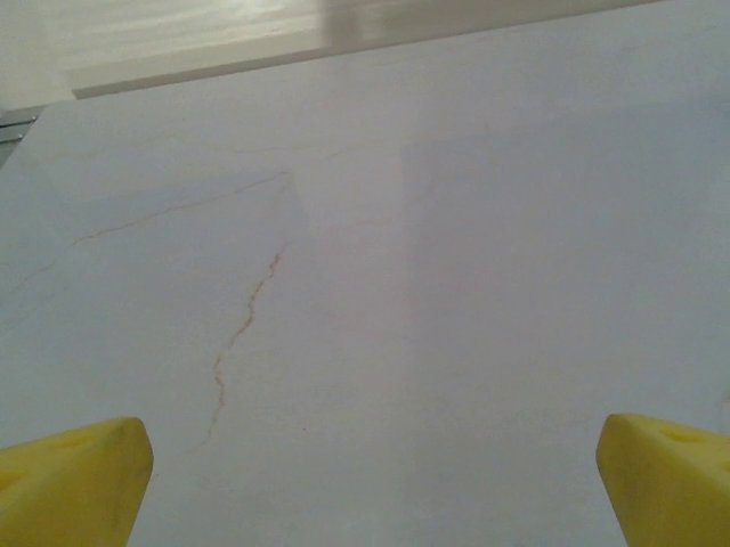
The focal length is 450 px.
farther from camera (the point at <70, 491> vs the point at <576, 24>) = The point at <576, 24>.
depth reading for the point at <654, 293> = 189 mm.
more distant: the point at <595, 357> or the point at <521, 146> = The point at <521, 146>.
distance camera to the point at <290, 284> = 216 mm.
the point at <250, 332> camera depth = 200 mm.
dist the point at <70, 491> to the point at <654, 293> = 209 mm.
